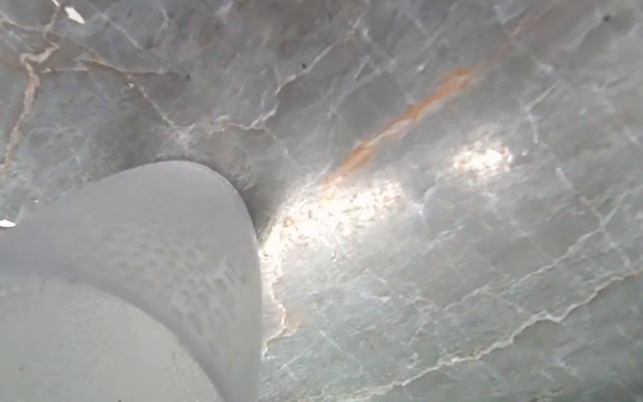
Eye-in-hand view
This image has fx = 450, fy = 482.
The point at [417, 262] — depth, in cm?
15.8
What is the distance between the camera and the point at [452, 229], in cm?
15.2
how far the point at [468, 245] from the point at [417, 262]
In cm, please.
1.7
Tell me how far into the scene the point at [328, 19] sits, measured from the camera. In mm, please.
127
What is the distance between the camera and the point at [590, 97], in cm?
13.5
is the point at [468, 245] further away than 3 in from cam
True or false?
True
